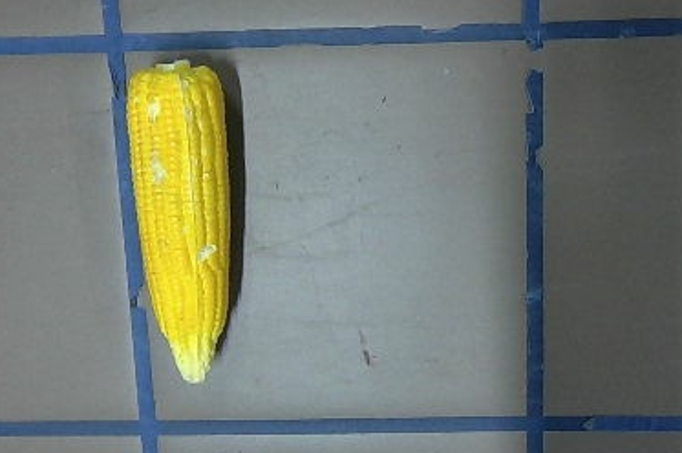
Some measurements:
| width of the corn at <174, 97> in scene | 4.8 centimetres |
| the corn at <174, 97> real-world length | 18.4 centimetres |
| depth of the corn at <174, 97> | 44.6 centimetres |
